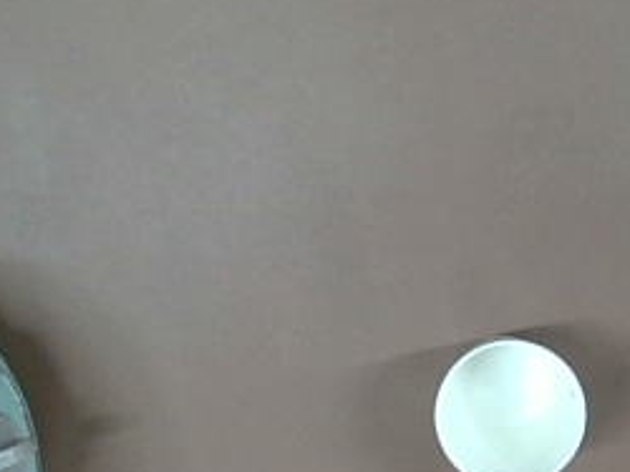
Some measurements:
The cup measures eight centimetres across.
